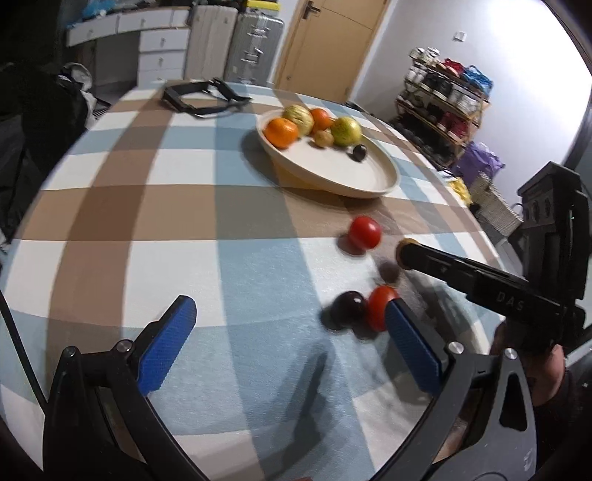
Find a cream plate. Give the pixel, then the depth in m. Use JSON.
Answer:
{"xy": [374, 178], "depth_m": 0.299}

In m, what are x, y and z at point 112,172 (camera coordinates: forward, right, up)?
(0.175, -0.184, 0.062)

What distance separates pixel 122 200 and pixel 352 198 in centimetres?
24.1

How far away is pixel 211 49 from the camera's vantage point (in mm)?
1147

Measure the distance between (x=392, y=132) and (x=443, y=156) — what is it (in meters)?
1.183

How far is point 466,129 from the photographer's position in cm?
110.7

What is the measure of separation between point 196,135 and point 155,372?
0.890 ft

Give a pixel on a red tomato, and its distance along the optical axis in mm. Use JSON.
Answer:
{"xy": [365, 232], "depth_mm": 185}

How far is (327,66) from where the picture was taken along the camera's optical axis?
198.0cm

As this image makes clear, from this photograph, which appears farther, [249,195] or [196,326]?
[249,195]

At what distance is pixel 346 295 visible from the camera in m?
0.142

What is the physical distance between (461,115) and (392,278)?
5.370 ft

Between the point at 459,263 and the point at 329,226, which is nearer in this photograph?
the point at 459,263

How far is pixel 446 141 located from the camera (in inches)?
53.09

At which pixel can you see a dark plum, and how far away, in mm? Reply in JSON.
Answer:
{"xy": [348, 305], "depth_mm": 138}

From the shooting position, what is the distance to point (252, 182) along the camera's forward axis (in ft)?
0.726

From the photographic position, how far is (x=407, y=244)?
171 millimetres

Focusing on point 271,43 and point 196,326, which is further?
point 271,43

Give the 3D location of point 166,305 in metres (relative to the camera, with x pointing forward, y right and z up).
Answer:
(0.122, -0.078, -0.046)

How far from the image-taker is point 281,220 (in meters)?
0.198
